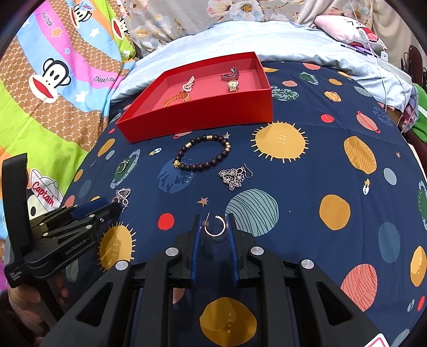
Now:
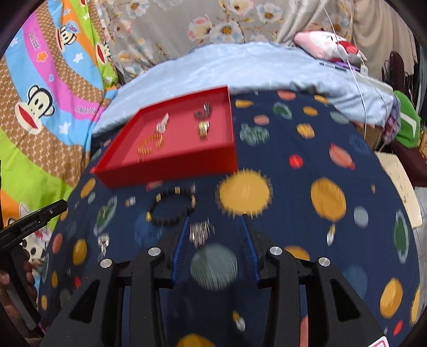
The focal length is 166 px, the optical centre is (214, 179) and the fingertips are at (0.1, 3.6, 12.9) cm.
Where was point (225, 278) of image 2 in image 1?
[265, 222]
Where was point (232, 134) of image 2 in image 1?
[268, 83]
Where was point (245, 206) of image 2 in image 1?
[281, 154]
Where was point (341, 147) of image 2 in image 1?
[366, 116]
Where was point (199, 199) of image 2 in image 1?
[233, 145]
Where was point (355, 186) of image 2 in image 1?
[383, 149]
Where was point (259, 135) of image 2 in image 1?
[288, 93]
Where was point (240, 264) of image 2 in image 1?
[281, 208]
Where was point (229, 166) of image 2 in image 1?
[263, 116]
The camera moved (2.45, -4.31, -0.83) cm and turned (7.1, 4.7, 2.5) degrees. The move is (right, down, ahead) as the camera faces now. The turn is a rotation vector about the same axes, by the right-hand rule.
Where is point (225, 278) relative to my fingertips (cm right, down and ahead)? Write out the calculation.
In image 1: (265, 222)
Lens distortion: too large to triangulate
Depth ≈ 14.2 cm
Right of the camera ≈ 1.1 cm
Down from the camera ≈ 9.7 cm
From the fingertips = (right, down, depth) - fingertips = (1.1, 9.7, 14.2) - (0.1, 3.6, 12.9) = (1.0, 6.1, 1.3) cm
Would closing now pinch that exact spot? no
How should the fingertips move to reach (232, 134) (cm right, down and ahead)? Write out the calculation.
In image 1: (268, 83)
Lens distortion: too large to triangulate
Depth ≈ 19.9 cm
Right of the camera ≈ 2.2 cm
Down from the camera ≈ -5.6 cm
From the fingertips = (right, down, depth) - fingertips = (2.2, -5.6, 19.9) - (0.1, 3.6, 12.9) = (2.1, -9.2, 7.0) cm
Would closing now pinch that exact spot? no
